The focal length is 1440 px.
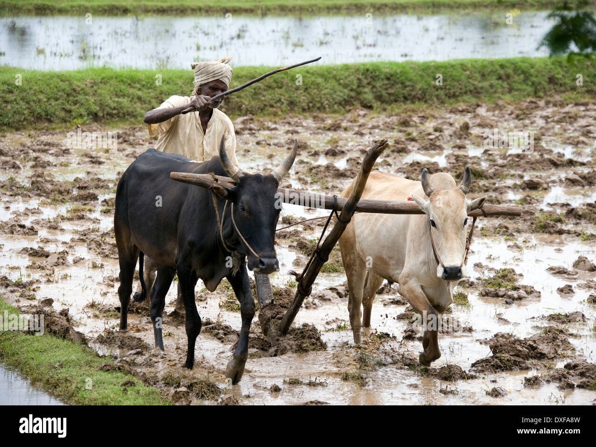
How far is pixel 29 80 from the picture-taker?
2668 centimetres

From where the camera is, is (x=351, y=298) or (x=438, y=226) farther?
(x=351, y=298)

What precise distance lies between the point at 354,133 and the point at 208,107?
16107 mm

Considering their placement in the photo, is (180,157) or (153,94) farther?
(153,94)

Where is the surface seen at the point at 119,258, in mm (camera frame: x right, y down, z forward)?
(-1494, 296, 12049)

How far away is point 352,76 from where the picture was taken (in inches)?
1265

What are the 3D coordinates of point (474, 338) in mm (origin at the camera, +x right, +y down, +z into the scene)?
(1520, 991, 12350)

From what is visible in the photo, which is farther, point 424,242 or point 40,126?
point 40,126

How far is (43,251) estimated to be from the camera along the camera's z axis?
15.1 m

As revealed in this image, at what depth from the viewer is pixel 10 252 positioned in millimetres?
15082

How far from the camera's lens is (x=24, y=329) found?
11.3 m

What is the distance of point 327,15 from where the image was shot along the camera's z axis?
54.0m

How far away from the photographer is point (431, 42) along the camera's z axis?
148 ft

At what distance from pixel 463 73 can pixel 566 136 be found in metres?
6.40

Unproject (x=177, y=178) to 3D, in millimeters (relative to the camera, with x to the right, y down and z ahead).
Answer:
(-785, -291, 9352)

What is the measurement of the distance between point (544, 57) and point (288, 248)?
2283 cm

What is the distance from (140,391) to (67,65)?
77.8 ft

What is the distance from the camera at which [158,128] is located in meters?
12.3

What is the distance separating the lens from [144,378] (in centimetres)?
1002

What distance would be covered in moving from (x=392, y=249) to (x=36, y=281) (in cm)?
397

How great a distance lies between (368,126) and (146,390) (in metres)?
19.7
